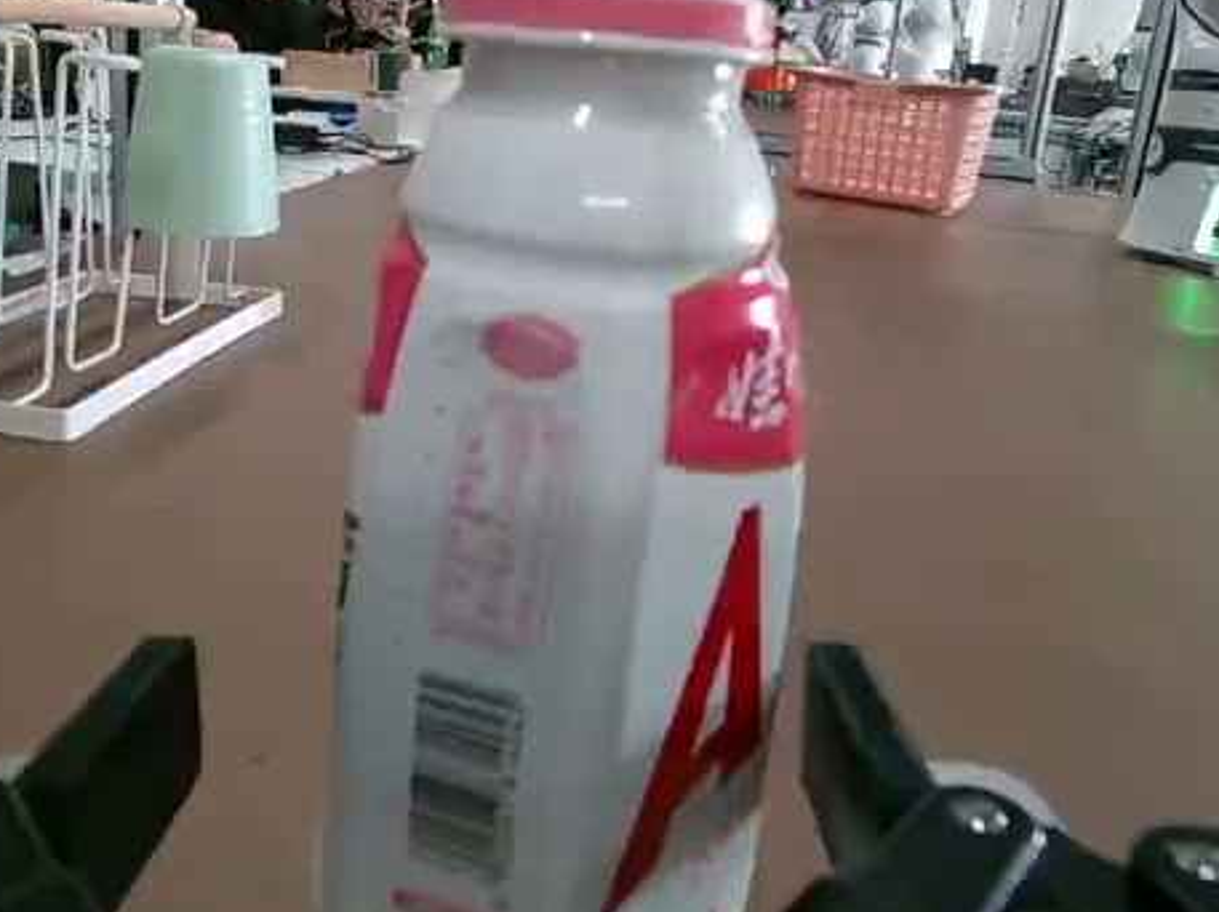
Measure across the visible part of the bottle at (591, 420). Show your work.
Physical size ≈ 5.4 cm
Edge pixels: (360, 398), (806, 441)
Size in pixels = √((806 − 360)² + (441 − 398)²) = 448 px
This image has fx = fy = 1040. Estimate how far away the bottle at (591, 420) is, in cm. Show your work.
Depth = focal length × physical size ÷ size in pixels = 1040 × 5.4 ÷ 448 = 12.5 cm
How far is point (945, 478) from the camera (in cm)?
48.0
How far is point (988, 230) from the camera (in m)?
1.268
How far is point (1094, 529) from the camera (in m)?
0.437
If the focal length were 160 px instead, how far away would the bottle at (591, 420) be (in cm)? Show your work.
Depth = focal length × physical size ÷ size in pixels = 160 × 5.4 ÷ 448 = 1.9 cm
